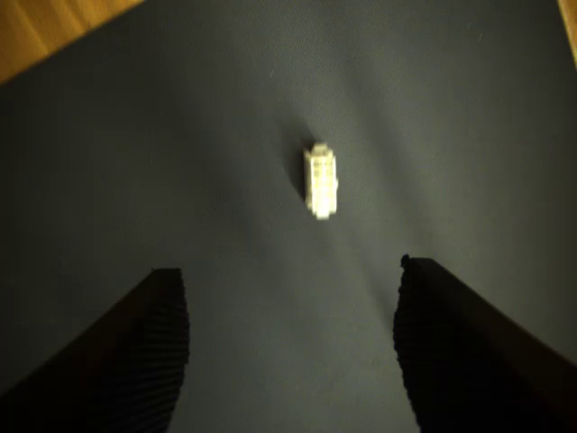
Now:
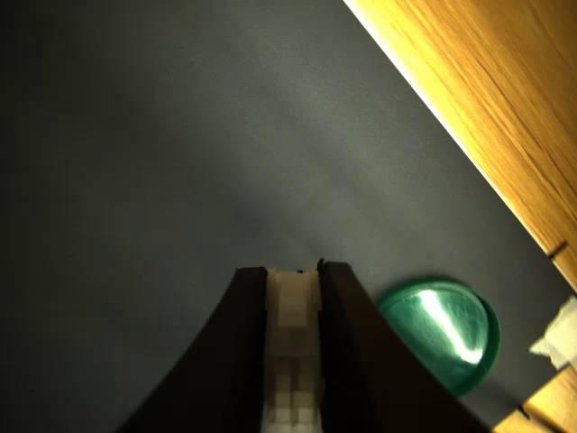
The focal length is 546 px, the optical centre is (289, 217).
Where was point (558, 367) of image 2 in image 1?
out of view
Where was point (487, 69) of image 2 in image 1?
out of view
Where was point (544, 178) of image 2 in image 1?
out of view
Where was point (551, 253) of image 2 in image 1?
out of view
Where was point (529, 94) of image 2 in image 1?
out of view
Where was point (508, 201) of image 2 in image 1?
out of view
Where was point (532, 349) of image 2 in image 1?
out of view
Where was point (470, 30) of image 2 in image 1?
out of view
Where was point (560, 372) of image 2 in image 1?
out of view
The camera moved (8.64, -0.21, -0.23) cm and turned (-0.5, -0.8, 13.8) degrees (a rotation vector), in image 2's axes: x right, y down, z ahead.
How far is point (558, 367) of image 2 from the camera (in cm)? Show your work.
Same point in image 1: out of view, so can't triangulate
Depth ≈ 35.6 cm
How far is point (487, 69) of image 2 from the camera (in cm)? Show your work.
Same point in image 1: out of view, so can't triangulate
Depth ≈ 29.6 cm
